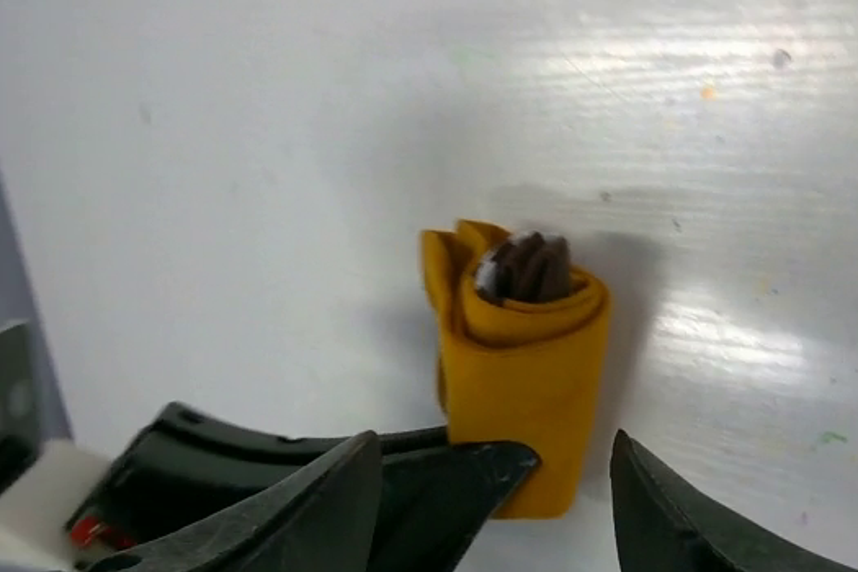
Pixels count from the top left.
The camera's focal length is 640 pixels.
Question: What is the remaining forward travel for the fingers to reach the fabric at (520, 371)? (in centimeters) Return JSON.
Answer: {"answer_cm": 4.4}

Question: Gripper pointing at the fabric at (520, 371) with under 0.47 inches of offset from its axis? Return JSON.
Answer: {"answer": false}

